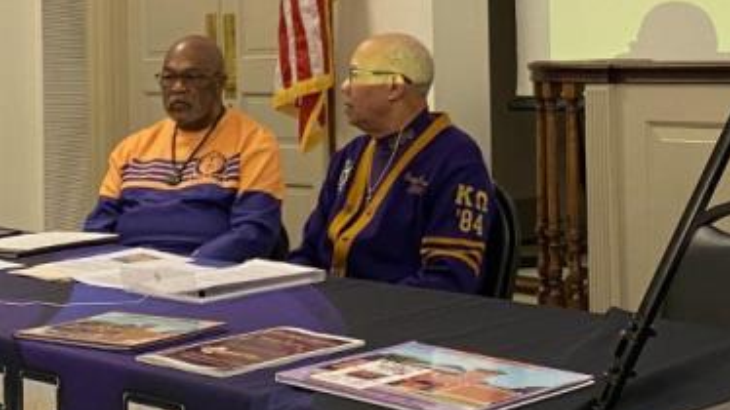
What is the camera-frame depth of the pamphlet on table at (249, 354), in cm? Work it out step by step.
Edge pixels: (136, 360), (364, 343)
True size parallel to the image plane ≈ 32.6 cm
Size in pixels = √((364 - 136)² + (360 - 343)²) = 229 px
Focal length ≈ 1420 px
Depth = focal length × true size / size in pixels = 1420 × 32.6 / 229 = 202.1 cm
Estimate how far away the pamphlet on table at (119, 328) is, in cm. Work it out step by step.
Edge pixels: (19, 331), (215, 331)
True size parallel to the image plane ≈ 30.2 cm
Size in pixels = 215 - 19 = 196 px
Depth = focal length × true size / size in pixels = 1420 × 30.2 / 196 = 218.8 cm
